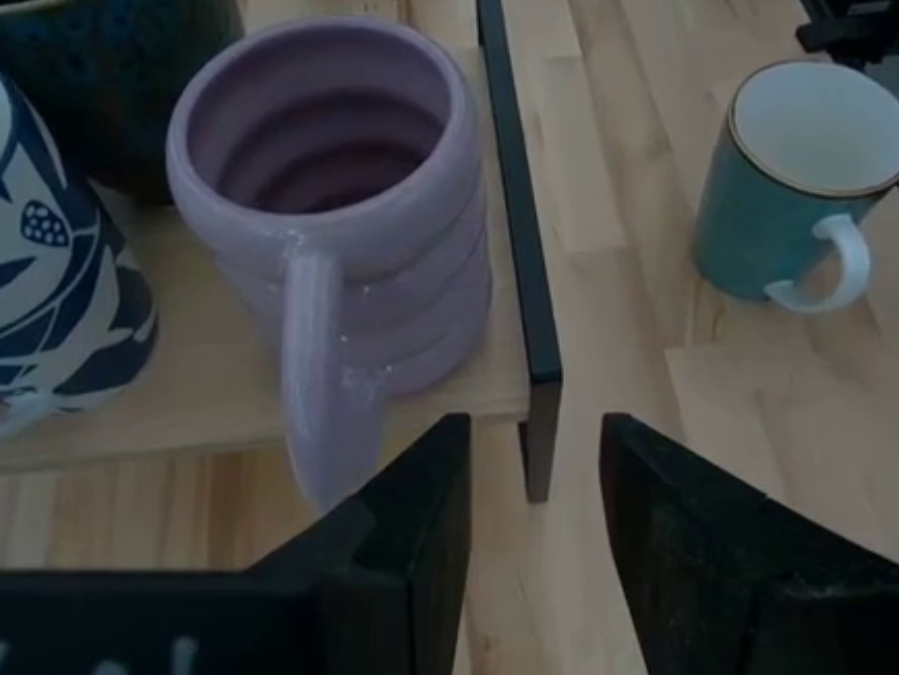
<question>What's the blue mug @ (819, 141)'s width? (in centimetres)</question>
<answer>Best guess: 8.4 cm.</answer>
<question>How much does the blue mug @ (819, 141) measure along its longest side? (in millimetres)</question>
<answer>133 mm, roughly.</answer>
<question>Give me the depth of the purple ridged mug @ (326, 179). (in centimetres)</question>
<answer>The camera is 23.5 cm from the purple ridged mug @ (326, 179).</answer>
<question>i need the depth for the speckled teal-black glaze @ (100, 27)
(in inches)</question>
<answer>Around 8.2 in.</answer>
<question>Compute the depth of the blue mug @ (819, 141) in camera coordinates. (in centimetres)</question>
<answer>Its depth is about 34.7 cm.</answer>
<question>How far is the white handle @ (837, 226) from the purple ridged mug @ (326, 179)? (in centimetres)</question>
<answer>Around 25.8 cm.</answer>
